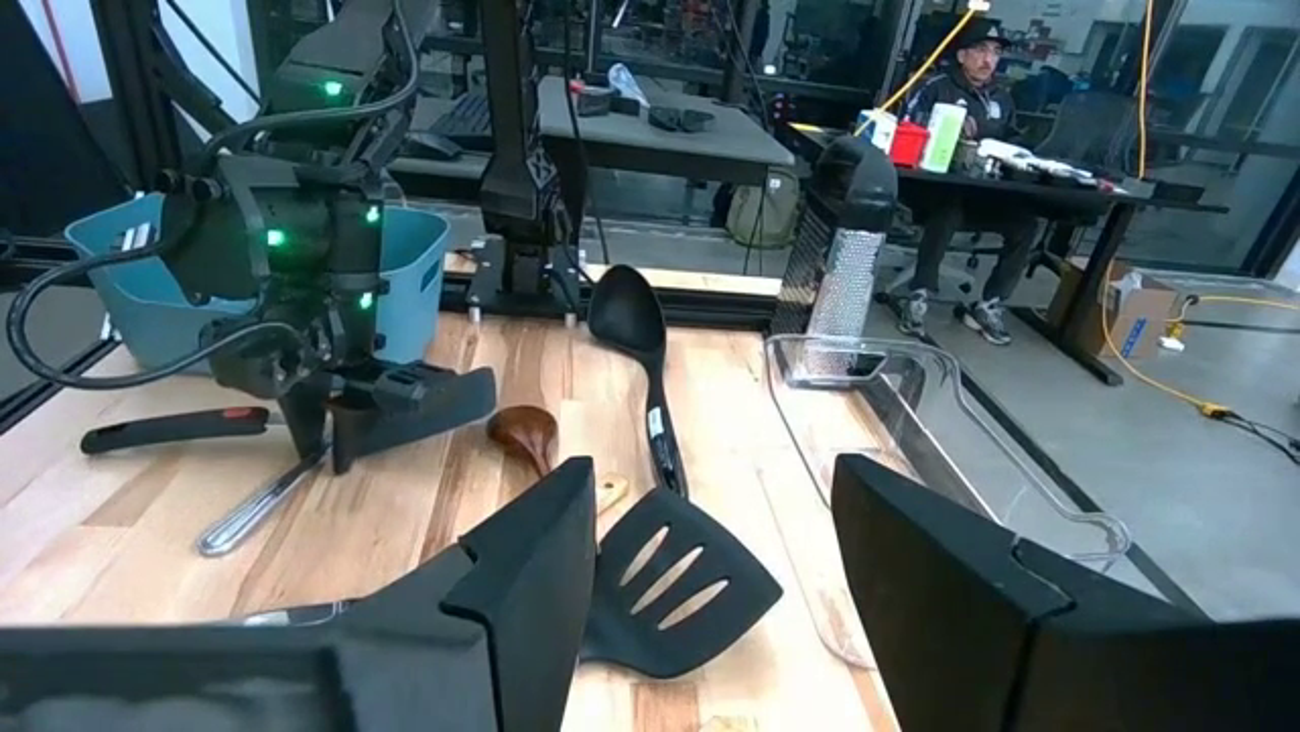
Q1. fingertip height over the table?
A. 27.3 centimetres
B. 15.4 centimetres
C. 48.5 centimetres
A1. A. 27.3 centimetres

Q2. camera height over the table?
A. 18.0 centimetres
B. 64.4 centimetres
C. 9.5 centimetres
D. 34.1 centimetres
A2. D. 34.1 centimetres

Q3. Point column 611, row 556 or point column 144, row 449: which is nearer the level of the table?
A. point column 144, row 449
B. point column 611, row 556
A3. A. point column 144, row 449

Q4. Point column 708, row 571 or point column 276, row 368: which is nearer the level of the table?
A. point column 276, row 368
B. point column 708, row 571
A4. B. point column 708, row 571

